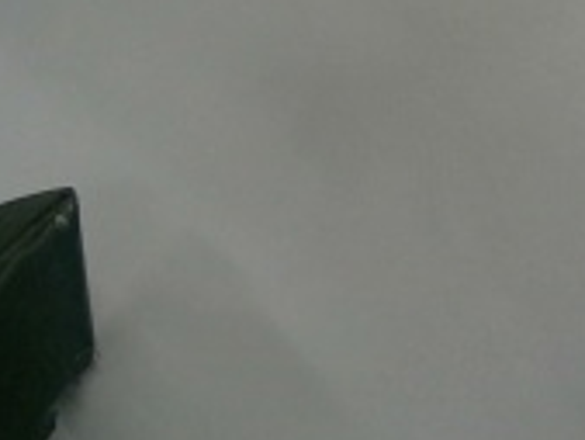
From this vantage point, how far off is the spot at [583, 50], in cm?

11.9 cm

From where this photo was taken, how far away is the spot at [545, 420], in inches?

3.7 in

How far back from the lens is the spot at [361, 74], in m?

0.121 m

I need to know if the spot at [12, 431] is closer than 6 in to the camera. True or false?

True

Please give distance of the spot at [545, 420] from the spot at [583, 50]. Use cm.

6.1 cm

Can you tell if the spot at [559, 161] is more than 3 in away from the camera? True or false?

True

